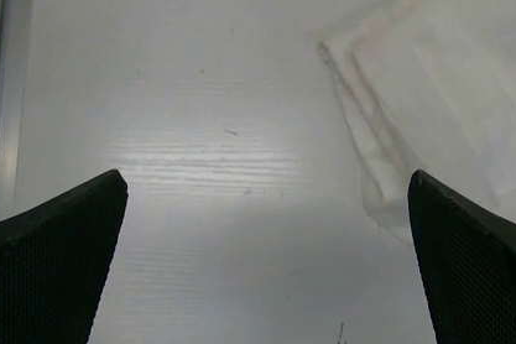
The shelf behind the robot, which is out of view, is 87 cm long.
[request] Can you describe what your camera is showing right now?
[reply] A folded pale cloth lies at the upper right of a light grey, wood-grained surface with a few dark marks, and two black gripper fingers show at the lower corners.
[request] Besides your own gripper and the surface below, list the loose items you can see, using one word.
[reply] Cloth
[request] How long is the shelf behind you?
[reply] The shelf is 87 cm long.
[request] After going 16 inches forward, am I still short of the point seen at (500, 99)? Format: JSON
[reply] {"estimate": false}
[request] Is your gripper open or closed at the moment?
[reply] It's open.
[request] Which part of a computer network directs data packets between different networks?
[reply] A router
